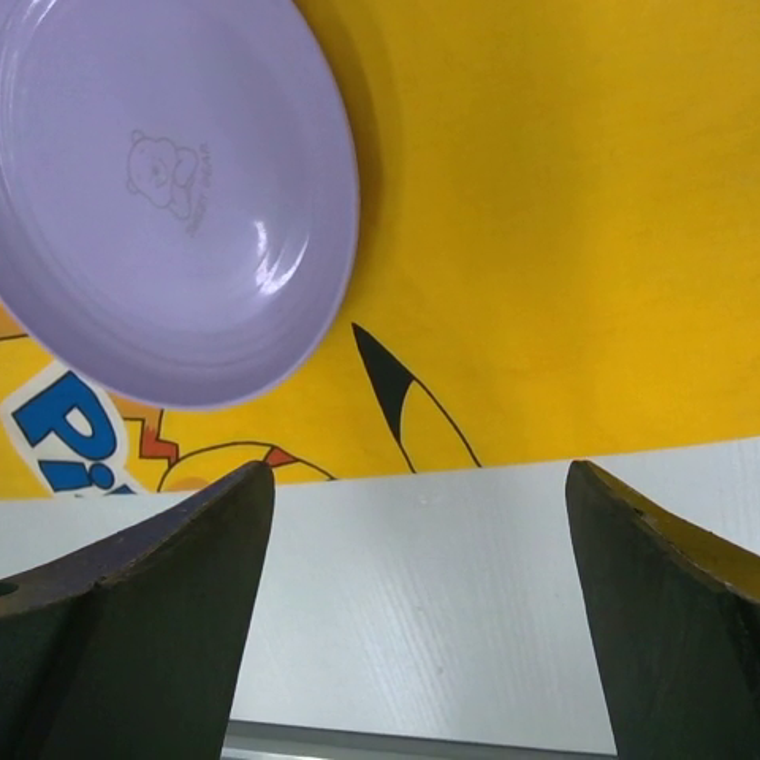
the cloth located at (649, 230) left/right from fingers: 8.3 centimetres to the right
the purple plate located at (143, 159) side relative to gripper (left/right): Left
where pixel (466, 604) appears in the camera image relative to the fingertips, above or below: Below
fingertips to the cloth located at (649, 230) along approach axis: 10.9 centimetres
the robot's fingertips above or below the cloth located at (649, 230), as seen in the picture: Below
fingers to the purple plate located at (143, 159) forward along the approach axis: 16.5 centimetres
